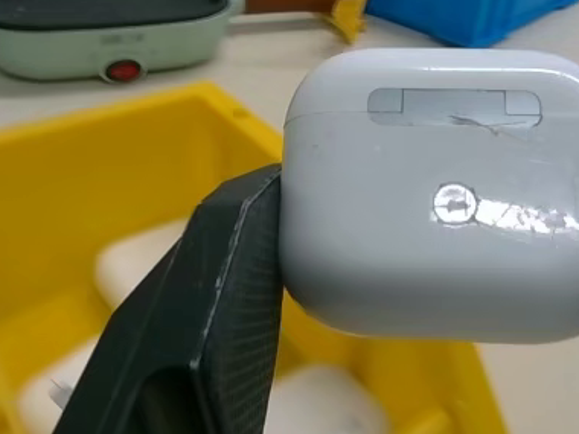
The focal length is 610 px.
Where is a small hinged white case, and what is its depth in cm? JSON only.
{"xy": [456, 200], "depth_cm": 8.7}
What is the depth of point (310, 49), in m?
0.568
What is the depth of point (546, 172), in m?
0.088
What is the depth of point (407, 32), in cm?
62.5
